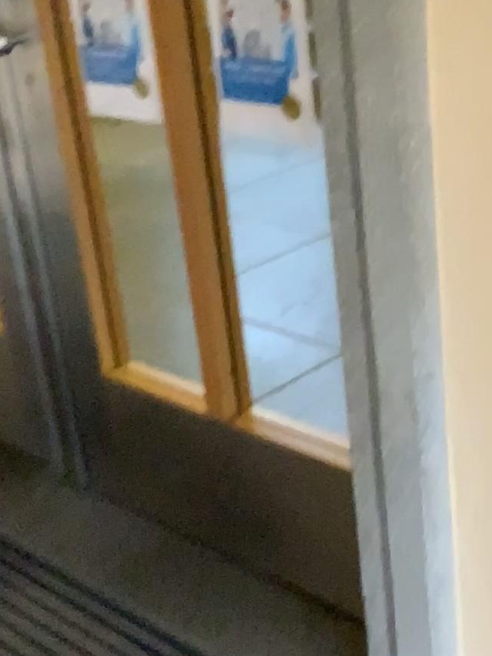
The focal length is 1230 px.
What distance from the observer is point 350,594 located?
7.11ft

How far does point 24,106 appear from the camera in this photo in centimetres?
239

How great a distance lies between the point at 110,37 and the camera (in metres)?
2.14

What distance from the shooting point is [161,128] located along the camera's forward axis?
6.96 feet

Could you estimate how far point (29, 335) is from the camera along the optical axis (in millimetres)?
2636

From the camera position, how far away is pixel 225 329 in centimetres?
218

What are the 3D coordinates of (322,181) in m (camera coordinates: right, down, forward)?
(0.09, -0.18, 1.48)

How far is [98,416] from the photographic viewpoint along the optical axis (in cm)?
268

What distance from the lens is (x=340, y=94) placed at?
4.58 ft

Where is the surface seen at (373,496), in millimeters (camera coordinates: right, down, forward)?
(168, 220, 1605)

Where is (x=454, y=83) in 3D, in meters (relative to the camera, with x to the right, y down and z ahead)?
(0.23, -0.27, 1.33)

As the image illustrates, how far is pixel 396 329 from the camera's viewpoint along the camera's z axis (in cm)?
150
